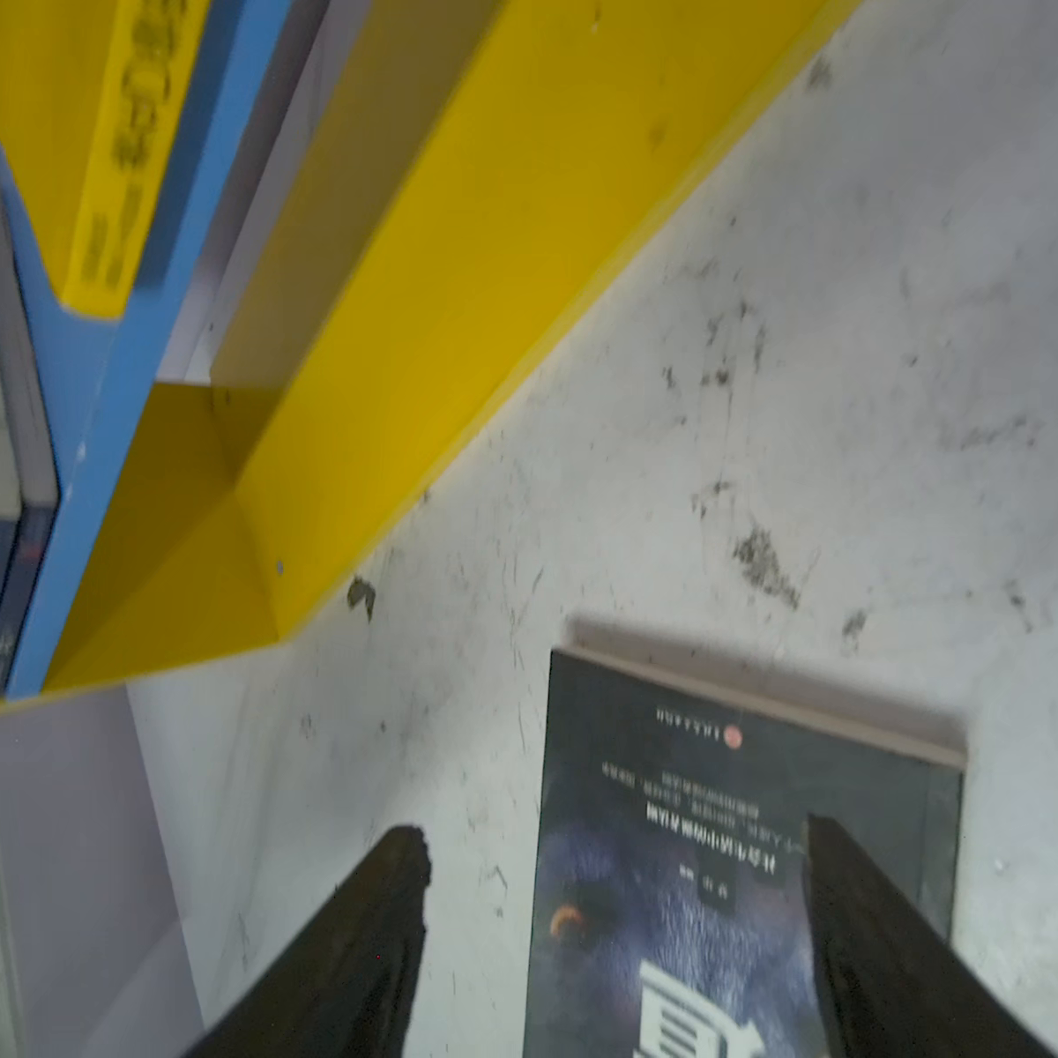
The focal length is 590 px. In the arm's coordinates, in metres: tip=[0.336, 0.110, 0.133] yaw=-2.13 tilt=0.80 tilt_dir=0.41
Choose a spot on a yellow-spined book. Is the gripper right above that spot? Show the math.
Yellow-spined book: at (84, 68)
Spot straight below the gripper: (844, 668)
Gap right in the image ≈ -0.084 m
Gap up in the image ≈ 0.125 m
Image right, in the arm's axes = (cos(yaw), sin(yaw)) = (cos(-2.13), sin(-2.13)) = (-0.531, -0.848)
Image up, in the arm's axes = (-sin(yaw), cos(yaw)) = (0.848, -0.531)
Move = gap right × image right + gap up × image up = -0.084 × (-0.531, -0.848) + 0.125 × (0.848, -0.531) = (0.151, 0.005) m
Target = tip + move = (0.336, 0.110) + (0.151, 0.005) = (0.487, 0.115) m
Length of the move = √(0.151² + 0.005²) = 0.151 m
Lined up (within 0.02 m)? 0.151 ≥ 0.02, so no
